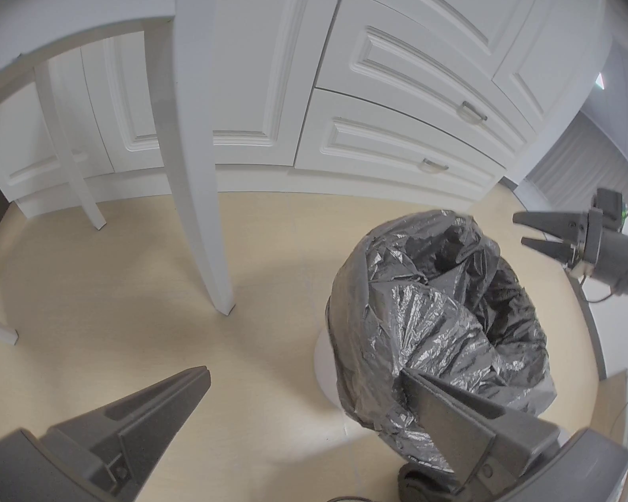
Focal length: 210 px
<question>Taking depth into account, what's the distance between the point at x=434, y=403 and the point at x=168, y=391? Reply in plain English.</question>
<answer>I get 0.101 metres.</answer>
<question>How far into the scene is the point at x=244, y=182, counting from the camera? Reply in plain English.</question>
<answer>Maybe 0.469 metres.</answer>
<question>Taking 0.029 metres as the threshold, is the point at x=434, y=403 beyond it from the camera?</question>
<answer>yes</answer>
